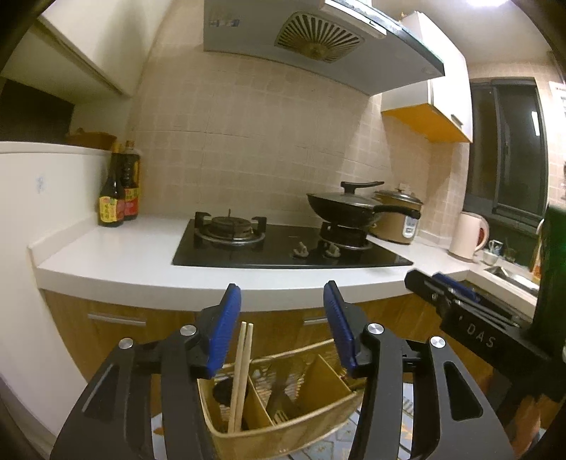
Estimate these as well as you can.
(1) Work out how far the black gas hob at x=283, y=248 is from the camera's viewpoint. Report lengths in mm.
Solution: 615
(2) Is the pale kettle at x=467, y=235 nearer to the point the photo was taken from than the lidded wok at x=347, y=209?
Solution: No.
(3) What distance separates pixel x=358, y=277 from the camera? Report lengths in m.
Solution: 0.497
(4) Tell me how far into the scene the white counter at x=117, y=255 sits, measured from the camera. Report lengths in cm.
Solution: 38.7
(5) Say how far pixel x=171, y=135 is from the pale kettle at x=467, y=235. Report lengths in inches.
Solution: 56.7
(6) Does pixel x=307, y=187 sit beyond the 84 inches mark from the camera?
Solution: No.
